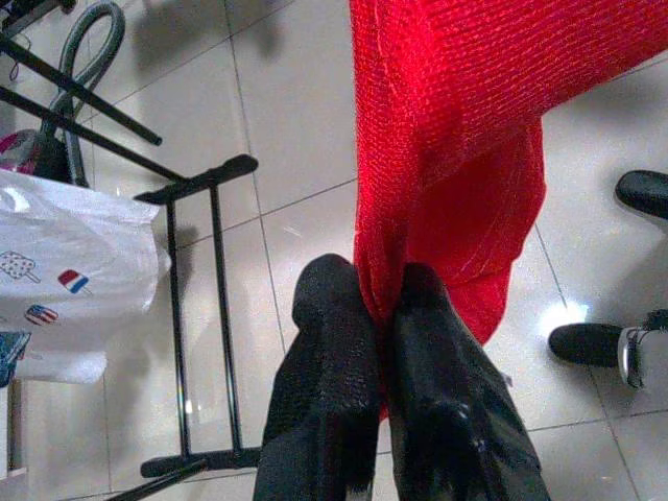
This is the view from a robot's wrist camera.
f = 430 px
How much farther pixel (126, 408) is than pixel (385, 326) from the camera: 0.903 meters.
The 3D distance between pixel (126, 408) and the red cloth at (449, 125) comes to 1.105 meters.
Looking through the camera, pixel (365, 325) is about 0.069 meters away.
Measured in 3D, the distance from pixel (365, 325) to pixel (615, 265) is 0.729 meters.
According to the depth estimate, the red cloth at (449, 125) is 0.061 meters from the camera.
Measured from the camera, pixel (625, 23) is 0.062 meters away.
